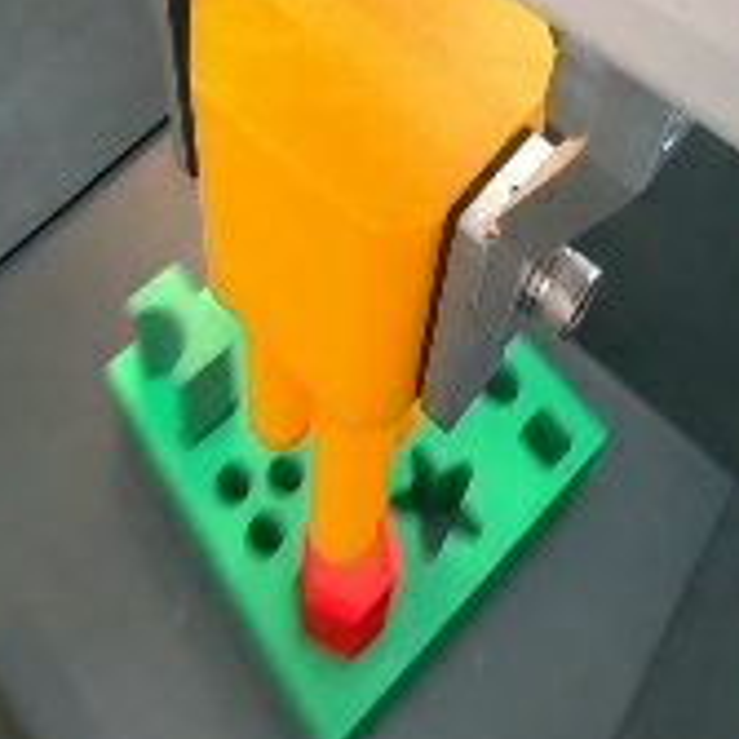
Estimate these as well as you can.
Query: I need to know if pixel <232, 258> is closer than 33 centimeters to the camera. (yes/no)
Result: Yes.
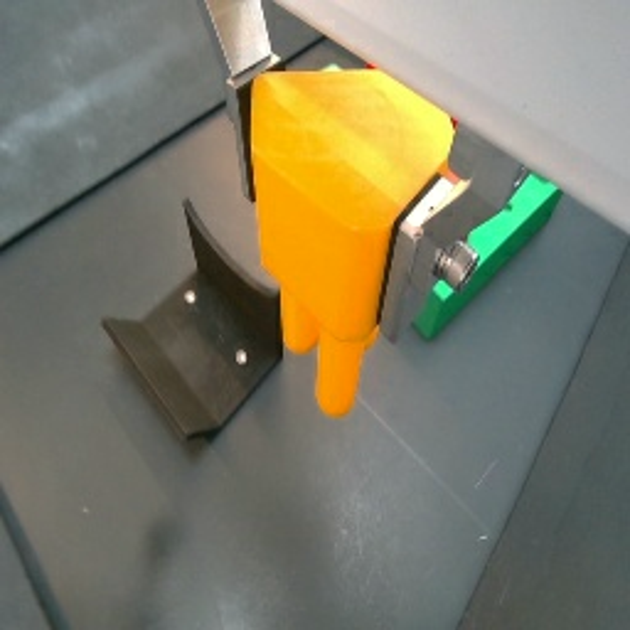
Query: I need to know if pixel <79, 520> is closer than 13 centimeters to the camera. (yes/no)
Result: No.
